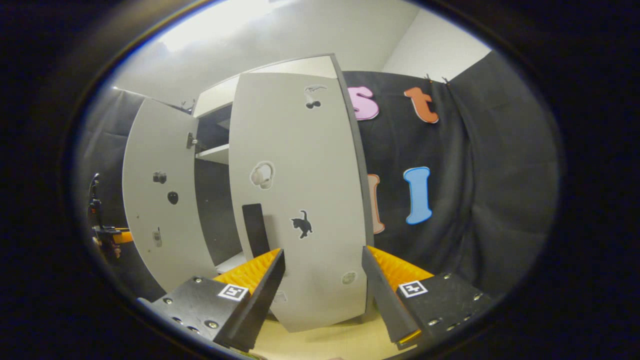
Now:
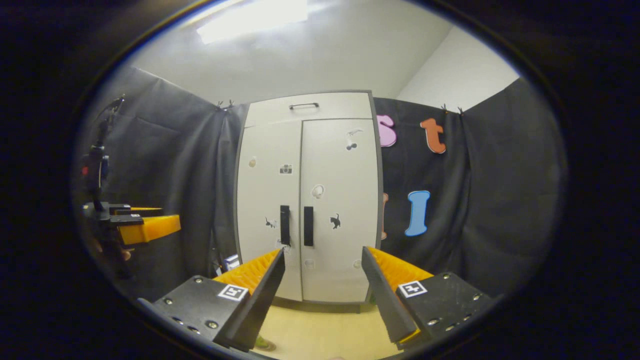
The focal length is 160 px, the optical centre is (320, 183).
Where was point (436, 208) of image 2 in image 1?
[439, 186]
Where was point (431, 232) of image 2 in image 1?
[437, 216]
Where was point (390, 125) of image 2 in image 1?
[369, 96]
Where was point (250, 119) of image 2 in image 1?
[199, 107]
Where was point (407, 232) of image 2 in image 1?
[409, 219]
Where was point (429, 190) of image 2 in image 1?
[427, 165]
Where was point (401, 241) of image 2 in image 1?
[403, 231]
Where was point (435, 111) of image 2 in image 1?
[418, 81]
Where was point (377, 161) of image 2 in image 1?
[351, 125]
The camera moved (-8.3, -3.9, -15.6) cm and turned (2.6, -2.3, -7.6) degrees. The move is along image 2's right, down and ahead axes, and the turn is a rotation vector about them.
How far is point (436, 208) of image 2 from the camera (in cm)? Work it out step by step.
Match in image 1: (439, 186)
Lens distortion: too large to triangulate
Depth by eye ≈ 81.7 cm
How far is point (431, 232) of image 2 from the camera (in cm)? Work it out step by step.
Match in image 1: (437, 216)
Lens distortion: too large to triangulate
Depth by eye ≈ 80.9 cm
